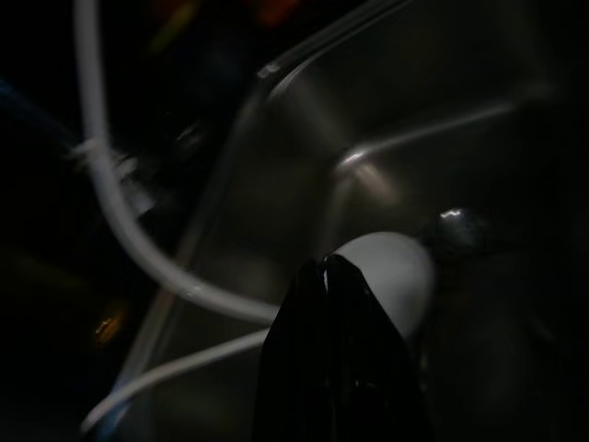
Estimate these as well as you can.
(1) which one closer to camera, the surface at (445, 238) or the surface at (371, 124)?
Solution: That's the surface at (445, 238).
(2) Checking: how far is the surface at (253, 131) from my camera right now? (Unit: millimeters)
Solution: That's 494 millimeters.
(3) The surface at (534, 110) or the surface at (367, 116), farther from camera?
Solution: The surface at (367, 116) is farther.
(4) What is the depth value of the surface at (329, 231)? (Unit: millimeters)
Solution: It's about 538 millimeters away.
(5) What's the 3D distance the surface at (367, 116) to the surface at (253, 131)? (Unit: millimeters)
Solution: Roughly 168 millimeters in a straight line.
